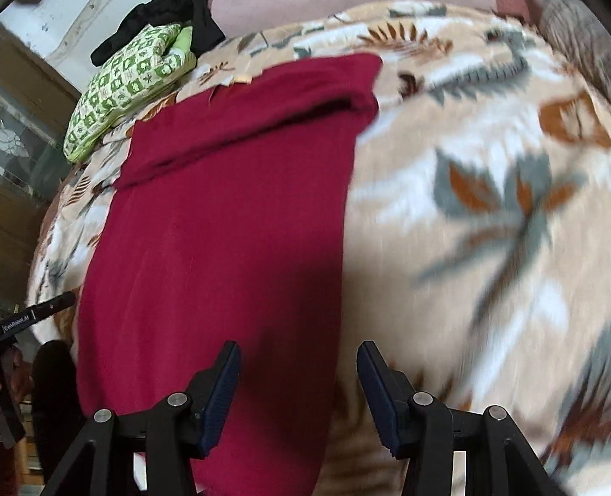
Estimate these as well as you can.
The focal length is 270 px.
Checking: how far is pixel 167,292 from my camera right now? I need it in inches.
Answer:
7.9
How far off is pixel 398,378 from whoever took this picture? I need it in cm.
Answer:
8.2
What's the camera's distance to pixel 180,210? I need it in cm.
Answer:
24.7
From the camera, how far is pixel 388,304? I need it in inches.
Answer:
5.6
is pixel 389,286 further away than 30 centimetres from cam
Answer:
No
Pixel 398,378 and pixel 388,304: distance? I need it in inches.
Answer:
2.5
